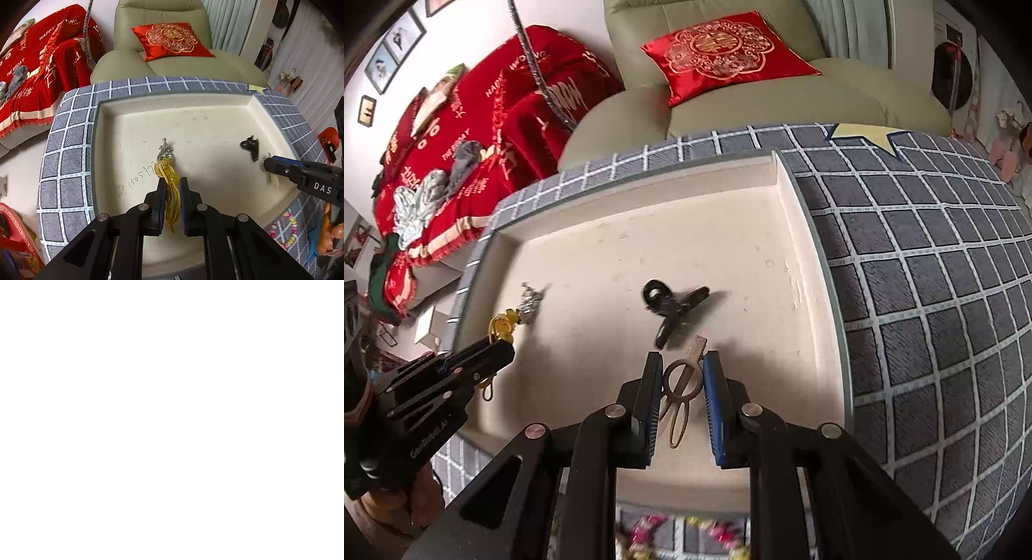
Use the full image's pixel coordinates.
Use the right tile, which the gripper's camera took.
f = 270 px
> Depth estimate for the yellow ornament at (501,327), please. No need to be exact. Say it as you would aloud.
One hundred seventy millimetres.
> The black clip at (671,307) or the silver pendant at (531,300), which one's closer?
The black clip.
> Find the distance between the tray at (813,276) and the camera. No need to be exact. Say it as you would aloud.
One hundred thirty-one millimetres.
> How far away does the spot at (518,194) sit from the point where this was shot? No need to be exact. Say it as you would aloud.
Three hundred nineteen millimetres.
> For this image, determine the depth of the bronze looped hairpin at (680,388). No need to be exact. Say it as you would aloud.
One hundred twenty-five millimetres.
